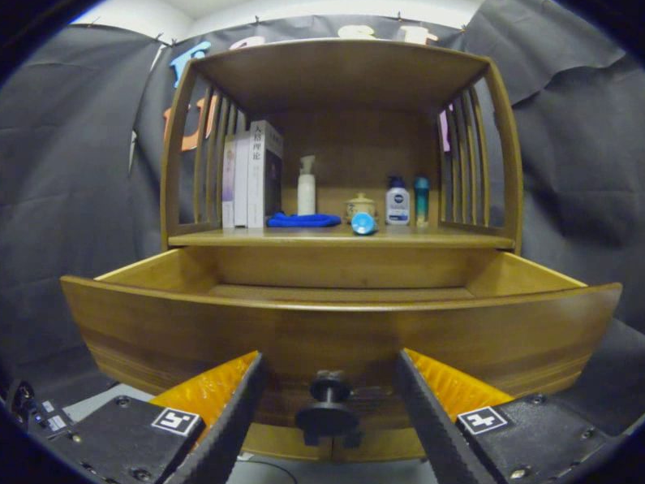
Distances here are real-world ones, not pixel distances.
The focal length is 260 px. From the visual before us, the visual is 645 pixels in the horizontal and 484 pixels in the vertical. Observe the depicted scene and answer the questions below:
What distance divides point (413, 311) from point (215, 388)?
0.112 m

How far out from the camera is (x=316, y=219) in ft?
1.833

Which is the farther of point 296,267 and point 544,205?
point 544,205

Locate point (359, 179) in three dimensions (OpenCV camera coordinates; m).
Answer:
(0.096, -0.194, 0.678)

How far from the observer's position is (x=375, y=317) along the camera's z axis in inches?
5.27

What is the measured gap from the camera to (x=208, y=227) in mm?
500

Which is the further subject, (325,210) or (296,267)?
(325,210)

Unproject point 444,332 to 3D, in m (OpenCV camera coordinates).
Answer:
(0.071, 0.061, 0.133)

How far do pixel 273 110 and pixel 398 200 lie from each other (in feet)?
1.492

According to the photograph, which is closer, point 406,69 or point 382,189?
point 406,69

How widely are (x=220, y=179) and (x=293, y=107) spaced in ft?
1.037

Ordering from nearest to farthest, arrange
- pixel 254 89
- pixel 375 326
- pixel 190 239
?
pixel 375 326, pixel 190 239, pixel 254 89

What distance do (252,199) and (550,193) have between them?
3.187ft

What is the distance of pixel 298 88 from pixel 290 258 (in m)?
0.456

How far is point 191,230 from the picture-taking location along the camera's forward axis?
435 mm

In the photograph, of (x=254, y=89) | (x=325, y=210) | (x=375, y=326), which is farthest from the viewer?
(x=325, y=210)

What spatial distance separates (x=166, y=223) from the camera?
0.358 m

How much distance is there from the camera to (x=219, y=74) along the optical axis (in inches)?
15.78

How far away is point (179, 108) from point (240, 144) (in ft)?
0.649

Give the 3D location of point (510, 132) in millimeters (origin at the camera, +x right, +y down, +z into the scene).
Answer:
(299, -209, 301)

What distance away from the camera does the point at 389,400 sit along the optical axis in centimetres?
14.2

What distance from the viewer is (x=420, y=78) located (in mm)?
426

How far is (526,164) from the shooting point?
0.747 m
